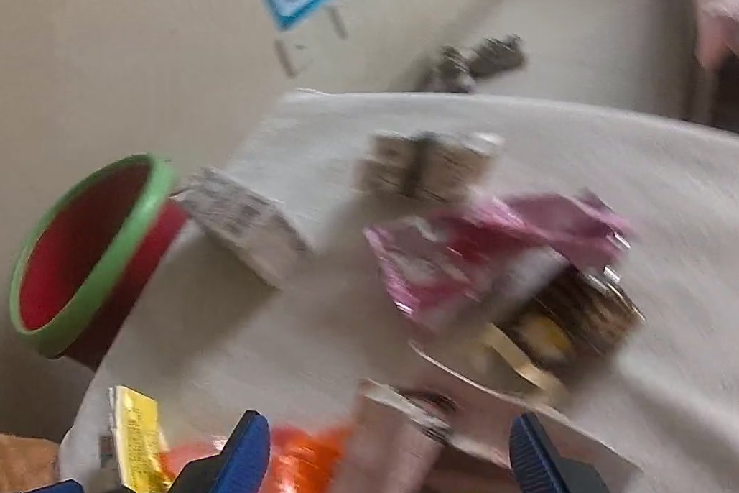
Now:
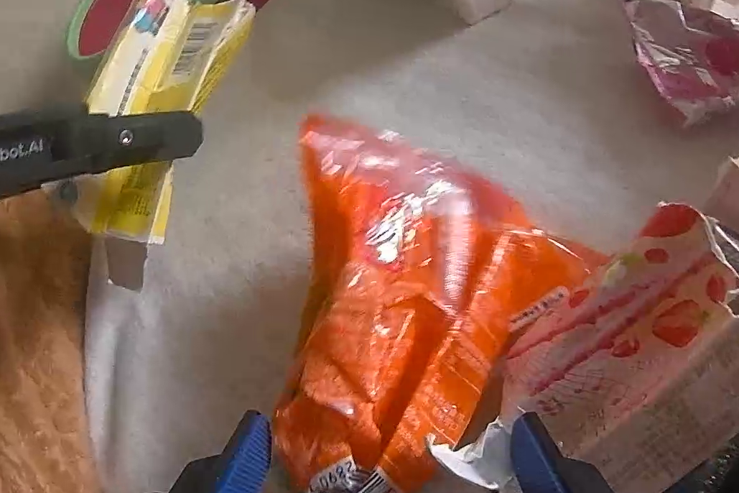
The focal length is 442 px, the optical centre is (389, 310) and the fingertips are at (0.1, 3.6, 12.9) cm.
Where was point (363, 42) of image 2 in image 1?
[207, 320]
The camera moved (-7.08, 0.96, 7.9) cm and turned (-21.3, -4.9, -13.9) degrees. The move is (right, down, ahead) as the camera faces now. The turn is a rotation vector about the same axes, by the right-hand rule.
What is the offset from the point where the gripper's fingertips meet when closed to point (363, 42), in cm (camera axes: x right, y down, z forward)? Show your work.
Match in image 1: (207, 320)
Lens distortion: too large to triangulate
Depth by eye ≈ 19.1 cm
Right of the camera ≈ -1.3 cm
Down from the camera ≈ -13.4 cm
From the fingertips = (right, down, depth) − fingertips = (-1.3, -13.4, 19.1) − (0.1, 3.6, 12.9) = (-1.4, -17.0, 6.2) cm
Is that point where the fingertips would close? no
